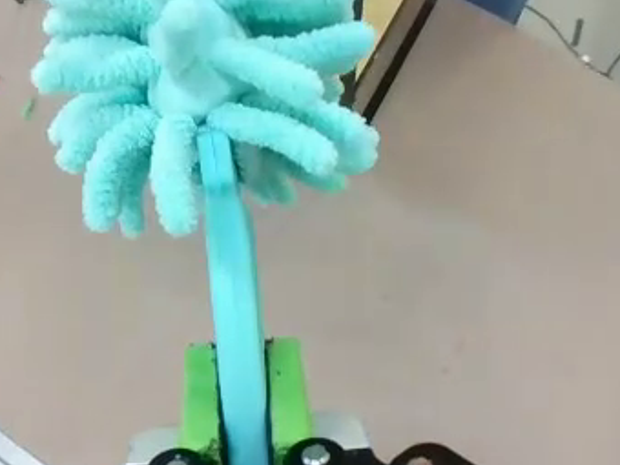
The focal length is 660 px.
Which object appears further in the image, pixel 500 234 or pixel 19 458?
pixel 19 458

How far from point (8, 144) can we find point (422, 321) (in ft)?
1.404

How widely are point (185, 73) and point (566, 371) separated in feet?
1.710

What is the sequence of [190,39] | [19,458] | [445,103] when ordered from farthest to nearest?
[19,458], [445,103], [190,39]

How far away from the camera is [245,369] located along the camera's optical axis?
5.12 inches

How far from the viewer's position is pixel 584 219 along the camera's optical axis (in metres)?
0.584

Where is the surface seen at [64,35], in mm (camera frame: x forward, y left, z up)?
(142, 57, 46)

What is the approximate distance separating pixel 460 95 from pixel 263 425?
531mm

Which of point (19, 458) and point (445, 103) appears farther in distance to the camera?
point (19, 458)

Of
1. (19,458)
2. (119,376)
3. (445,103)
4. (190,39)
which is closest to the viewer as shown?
(190,39)

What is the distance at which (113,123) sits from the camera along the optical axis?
0.141 meters

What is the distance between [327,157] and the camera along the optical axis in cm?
13.4

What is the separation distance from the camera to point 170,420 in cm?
54.7

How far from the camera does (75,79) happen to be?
0.461 feet

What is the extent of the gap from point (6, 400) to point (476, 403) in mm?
422

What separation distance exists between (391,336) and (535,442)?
16.4 cm

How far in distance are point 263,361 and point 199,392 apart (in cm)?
1.5

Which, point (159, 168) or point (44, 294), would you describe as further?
point (44, 294)

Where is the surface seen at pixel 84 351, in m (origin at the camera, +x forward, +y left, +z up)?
(0.558, 0.199, -0.108)

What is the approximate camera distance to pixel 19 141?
0.598 m

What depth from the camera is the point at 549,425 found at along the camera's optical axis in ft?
1.792

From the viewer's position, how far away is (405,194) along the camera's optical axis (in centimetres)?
58.8

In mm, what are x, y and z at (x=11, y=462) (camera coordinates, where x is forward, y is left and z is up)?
(670, 334, -271)
